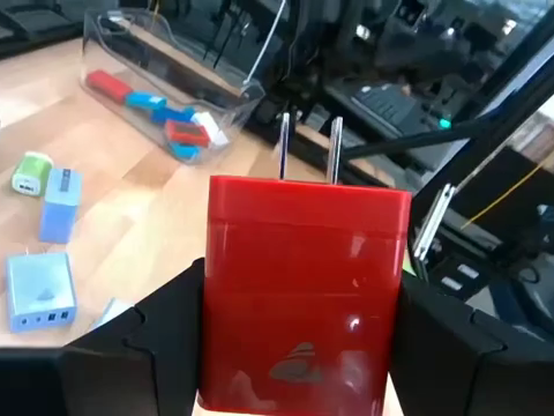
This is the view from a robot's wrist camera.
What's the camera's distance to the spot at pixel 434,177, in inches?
28.9 inches
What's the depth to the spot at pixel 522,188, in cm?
324.2 centimeters
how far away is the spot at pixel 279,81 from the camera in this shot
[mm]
668 millimeters
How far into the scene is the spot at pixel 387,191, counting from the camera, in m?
0.084 meters
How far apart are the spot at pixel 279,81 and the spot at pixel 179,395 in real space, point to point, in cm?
64.9 centimeters
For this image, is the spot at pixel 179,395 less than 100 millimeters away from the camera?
Yes
